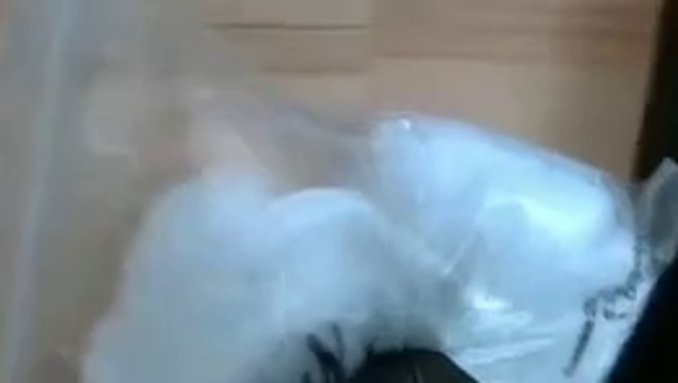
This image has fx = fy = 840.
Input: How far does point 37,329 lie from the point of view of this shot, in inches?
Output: 3.3 in
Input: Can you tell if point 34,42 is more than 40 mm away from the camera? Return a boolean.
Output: true
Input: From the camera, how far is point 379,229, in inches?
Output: 3.8 in
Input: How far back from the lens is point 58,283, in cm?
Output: 8.5 cm
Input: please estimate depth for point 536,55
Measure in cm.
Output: 11.3 cm
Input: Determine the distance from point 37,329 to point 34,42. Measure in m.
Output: 0.029 m
